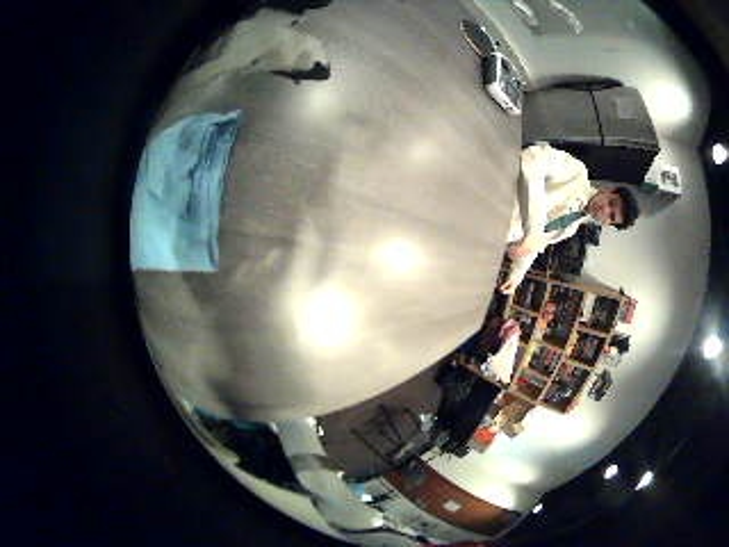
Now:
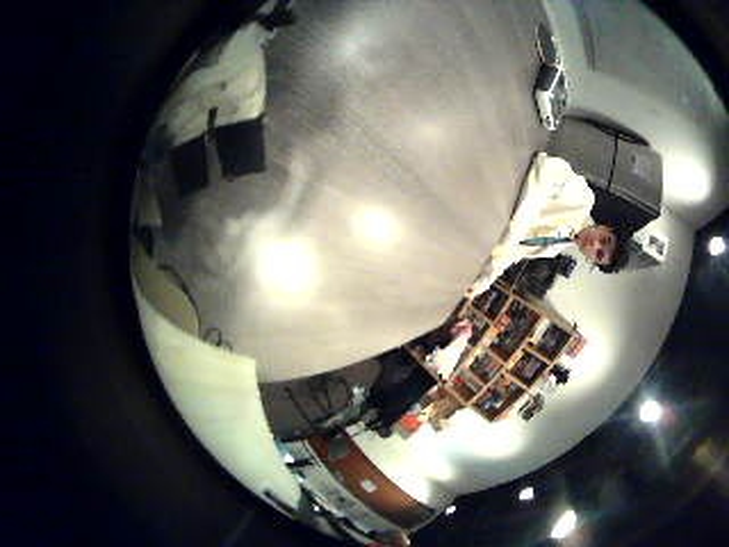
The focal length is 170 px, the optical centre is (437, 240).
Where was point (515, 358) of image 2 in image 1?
[572, 343]
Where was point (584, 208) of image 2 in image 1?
[579, 178]
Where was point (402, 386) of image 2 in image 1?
[467, 402]
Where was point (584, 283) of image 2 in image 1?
[616, 244]
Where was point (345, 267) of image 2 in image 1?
[366, 299]
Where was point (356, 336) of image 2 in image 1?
[395, 355]
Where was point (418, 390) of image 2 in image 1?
[484, 402]
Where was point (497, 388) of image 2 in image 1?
[562, 377]
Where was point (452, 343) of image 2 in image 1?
[503, 346]
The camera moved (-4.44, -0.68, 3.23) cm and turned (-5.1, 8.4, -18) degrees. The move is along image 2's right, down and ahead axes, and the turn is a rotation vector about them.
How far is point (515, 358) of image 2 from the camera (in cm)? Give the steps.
In image 1: (572, 343)
Lens distortion: too large to triangulate
Depth: about 147.5 cm
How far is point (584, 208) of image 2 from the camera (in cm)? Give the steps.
In image 1: (579, 178)
Lens distortion: too large to triangulate
Depth: about 52.3 cm
